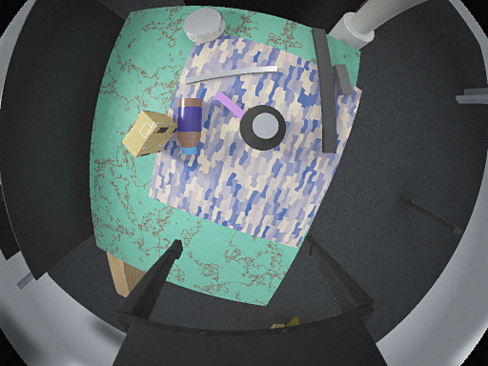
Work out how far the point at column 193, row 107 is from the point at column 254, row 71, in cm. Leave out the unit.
13.6
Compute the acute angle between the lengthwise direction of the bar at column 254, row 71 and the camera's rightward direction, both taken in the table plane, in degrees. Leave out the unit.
6
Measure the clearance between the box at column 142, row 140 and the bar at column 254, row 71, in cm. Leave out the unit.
7.6
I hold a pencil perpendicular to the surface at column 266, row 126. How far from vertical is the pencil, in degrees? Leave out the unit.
0
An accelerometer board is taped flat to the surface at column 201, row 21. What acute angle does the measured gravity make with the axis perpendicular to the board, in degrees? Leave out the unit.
0
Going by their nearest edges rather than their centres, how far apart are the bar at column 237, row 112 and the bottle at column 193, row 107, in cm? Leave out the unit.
2.3
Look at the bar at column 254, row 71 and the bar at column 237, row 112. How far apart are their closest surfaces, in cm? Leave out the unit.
3.1
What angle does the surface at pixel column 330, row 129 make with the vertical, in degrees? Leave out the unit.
90
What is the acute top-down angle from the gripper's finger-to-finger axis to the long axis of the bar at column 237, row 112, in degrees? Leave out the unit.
44
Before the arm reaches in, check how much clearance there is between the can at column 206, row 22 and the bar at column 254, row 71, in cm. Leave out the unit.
8.0
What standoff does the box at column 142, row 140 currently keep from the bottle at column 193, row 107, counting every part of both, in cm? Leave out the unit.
0.8
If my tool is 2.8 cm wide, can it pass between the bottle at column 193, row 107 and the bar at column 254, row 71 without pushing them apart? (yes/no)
Yes
